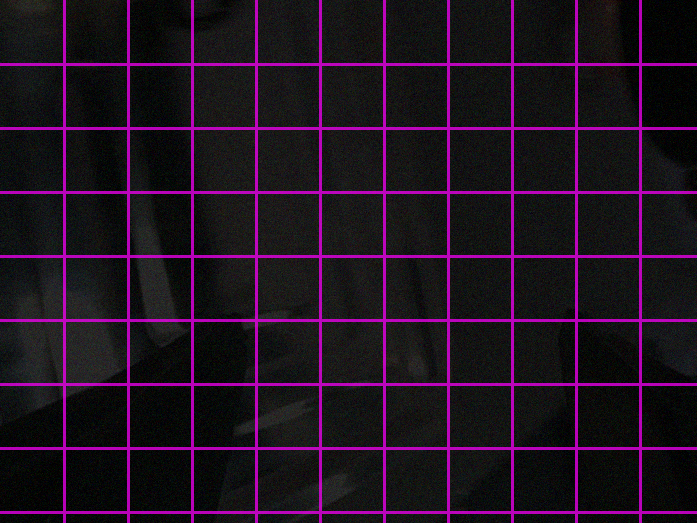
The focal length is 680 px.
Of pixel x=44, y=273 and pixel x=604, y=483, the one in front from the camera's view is pixel x=604, y=483.
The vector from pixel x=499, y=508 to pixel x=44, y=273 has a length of 30.6cm.
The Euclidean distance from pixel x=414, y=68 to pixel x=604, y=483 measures 34.7cm.
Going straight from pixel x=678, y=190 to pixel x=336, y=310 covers 56.3cm.
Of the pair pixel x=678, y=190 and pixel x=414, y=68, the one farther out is pixel x=678, y=190.
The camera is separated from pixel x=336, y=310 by 34.7cm.
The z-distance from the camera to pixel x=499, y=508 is 42.2cm.
